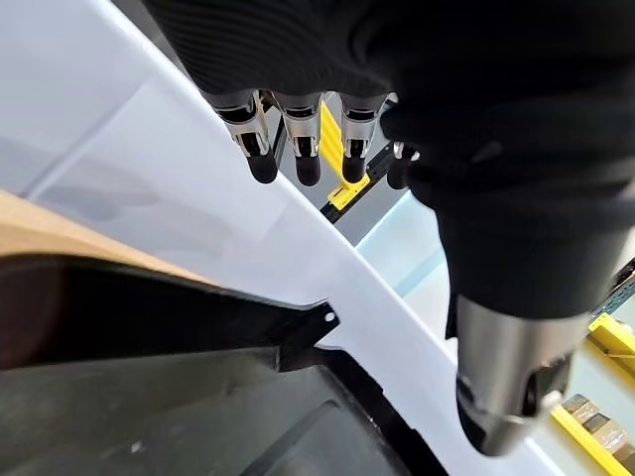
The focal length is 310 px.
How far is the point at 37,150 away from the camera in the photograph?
21.3cm

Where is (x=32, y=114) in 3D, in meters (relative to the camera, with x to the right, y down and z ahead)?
(-0.191, -0.091, 0.203)

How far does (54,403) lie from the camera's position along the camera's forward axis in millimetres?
98

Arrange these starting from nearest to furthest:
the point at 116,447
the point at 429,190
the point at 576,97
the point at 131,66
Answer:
the point at 576,97 → the point at 429,190 → the point at 116,447 → the point at 131,66

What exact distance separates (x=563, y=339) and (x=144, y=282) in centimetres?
12.9

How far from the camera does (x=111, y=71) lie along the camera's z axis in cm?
20.6

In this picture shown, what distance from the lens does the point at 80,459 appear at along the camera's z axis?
3.77 inches

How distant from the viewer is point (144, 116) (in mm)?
222

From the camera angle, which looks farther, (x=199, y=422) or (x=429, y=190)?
(x=199, y=422)

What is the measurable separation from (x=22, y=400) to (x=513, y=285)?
0.14 metres

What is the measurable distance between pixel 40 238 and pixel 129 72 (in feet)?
0.58

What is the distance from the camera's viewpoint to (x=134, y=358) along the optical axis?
0.13 metres

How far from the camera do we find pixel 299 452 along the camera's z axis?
16.0cm

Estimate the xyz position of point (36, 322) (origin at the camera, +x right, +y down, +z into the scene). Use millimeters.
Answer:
(-84, 20, 91)

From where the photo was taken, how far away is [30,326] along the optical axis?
0.09m

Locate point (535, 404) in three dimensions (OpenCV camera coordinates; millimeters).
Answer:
(61, 43, 90)

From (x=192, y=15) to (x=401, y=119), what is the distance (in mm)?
57

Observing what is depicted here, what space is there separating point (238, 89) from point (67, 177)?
0.668 feet

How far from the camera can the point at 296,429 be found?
172 millimetres

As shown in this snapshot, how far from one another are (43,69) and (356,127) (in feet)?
0.66

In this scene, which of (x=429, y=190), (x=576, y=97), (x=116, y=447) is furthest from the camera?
(x=116, y=447)

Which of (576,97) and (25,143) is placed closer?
(576,97)
